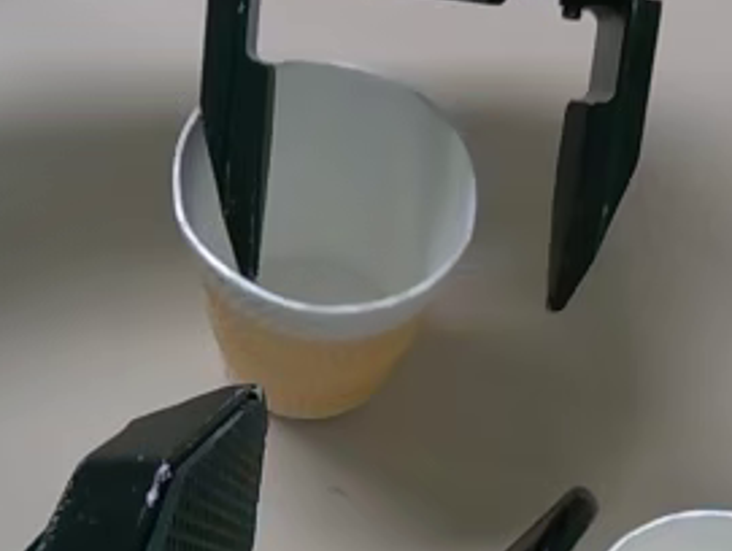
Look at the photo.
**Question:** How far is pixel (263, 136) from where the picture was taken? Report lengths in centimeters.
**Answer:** 24.4

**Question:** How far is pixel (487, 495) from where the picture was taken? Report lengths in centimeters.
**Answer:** 32.1

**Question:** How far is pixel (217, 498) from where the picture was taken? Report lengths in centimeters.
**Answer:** 8.6

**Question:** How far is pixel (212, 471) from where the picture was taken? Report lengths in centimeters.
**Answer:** 8.4

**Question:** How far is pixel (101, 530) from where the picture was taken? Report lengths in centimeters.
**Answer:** 7.2

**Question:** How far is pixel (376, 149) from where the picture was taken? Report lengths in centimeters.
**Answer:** 28.5

